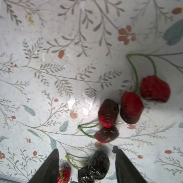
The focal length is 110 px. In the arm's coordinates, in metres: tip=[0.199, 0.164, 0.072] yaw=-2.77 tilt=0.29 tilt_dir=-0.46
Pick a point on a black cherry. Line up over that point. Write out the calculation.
Black cherry: at (94, 168)
Spot straight below the gripper: (95, 120)
Offset right in the picture ≈ 0.003 m
Offset up in the picture ≈ -0.050 m
Picture right, in the arm's axes = (cos(yaw), sin(yaw)) = (cos(-2.77), sin(-2.77)) = (-0.932, -0.363)
Picture up, in the arm's axes = (-sin(yaw), cos(yaw)) = (0.363, -0.932)
Move = offset right * picture right + offset up * picture up = 0.003 * (-0.932, -0.363) + (-0.050) * (0.363, -0.932) = (-0.021, 0.046) m
New position = tip + move = (0.199, 0.164) + (-0.021, 0.046) = (0.178, 0.210) m
Distance to move = sqrt((-0.021)^2 + 0.046^2) = 0.051 m
Lined up already (within 0.02 m)? 0.051 >= 0.02, so no
